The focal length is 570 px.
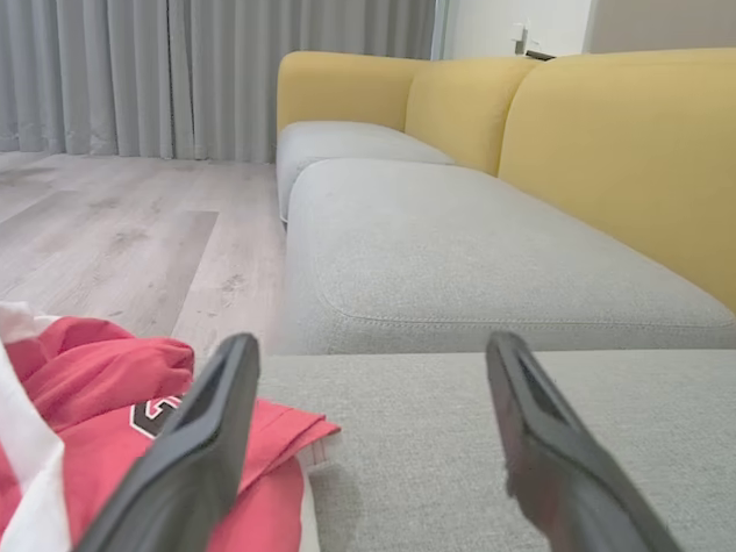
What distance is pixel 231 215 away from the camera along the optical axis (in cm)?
229.1

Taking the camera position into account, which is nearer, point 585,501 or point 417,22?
point 585,501

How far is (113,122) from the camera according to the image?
339.5cm

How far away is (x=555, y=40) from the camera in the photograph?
1998 mm

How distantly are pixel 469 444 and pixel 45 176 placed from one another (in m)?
2.983

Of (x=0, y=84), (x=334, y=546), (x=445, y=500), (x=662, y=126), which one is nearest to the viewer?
(x=334, y=546)

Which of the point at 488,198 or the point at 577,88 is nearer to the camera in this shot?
the point at 488,198

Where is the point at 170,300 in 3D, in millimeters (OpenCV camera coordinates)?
(-500, 63, 1440)

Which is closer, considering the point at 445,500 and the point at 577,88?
the point at 445,500

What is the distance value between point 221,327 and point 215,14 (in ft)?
8.594

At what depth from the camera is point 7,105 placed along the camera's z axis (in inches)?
128.39

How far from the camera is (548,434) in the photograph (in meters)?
0.079

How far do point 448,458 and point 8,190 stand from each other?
2.682 m

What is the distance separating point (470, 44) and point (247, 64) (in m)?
1.342

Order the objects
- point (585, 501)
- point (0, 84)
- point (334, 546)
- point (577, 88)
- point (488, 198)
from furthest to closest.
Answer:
point (0, 84)
point (577, 88)
point (488, 198)
point (334, 546)
point (585, 501)

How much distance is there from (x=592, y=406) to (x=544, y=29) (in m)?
2.015

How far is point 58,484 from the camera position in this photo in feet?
0.566

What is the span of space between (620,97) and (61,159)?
3.054 m

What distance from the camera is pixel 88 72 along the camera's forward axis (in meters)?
3.279

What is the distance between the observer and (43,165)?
297.4 cm

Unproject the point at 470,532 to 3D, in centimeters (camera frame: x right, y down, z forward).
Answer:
(4.7, 11.7, 25.2)

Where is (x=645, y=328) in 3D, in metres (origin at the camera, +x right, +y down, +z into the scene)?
(0.323, 0.061, 0.655)

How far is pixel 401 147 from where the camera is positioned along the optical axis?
1.976 metres
